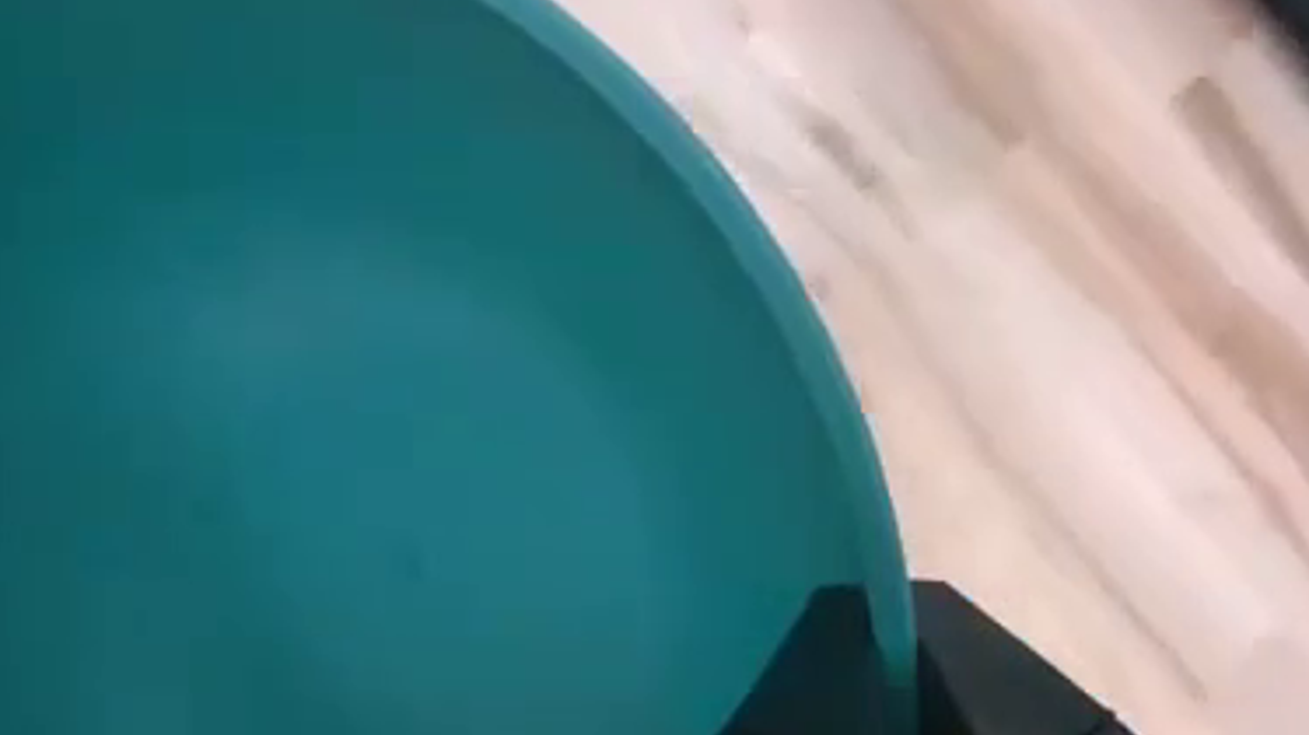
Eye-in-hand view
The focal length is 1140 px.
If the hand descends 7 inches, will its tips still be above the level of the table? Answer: yes
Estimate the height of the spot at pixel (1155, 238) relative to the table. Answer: around 0.0 inches
